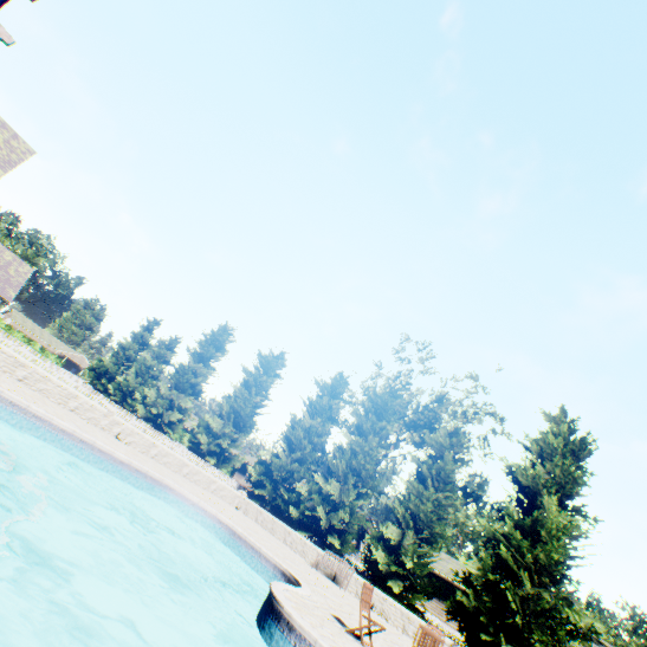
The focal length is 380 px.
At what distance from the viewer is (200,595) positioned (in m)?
14.1

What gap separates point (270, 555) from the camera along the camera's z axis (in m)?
13.8

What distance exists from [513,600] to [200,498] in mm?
14318

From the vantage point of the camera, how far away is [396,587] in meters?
19.5

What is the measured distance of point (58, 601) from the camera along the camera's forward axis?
8.62 m

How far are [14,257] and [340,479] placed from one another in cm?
4166

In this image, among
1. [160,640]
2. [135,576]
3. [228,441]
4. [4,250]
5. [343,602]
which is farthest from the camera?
[4,250]

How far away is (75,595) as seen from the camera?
9.26m

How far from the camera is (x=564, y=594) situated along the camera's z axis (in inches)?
672

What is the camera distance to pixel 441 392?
3761cm

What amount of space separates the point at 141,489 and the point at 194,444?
52.6 ft

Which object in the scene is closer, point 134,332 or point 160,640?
point 160,640

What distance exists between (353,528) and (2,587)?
20.1m

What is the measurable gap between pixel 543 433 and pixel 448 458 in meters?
5.54

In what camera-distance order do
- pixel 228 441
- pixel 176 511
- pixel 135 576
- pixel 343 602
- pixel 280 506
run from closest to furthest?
pixel 135 576
pixel 343 602
pixel 176 511
pixel 280 506
pixel 228 441

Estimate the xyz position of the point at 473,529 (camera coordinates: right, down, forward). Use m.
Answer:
(24.87, 34.01, 65.47)

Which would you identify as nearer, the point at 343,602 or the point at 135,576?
the point at 135,576

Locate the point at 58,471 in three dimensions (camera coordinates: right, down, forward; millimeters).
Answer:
(-8643, 4768, 12429)

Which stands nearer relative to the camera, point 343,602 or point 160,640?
point 160,640

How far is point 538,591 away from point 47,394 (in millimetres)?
24026

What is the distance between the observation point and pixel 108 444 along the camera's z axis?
1468 cm

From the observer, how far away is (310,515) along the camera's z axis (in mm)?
23703

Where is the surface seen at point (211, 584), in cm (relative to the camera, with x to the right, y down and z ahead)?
(-411, 943, 1419)
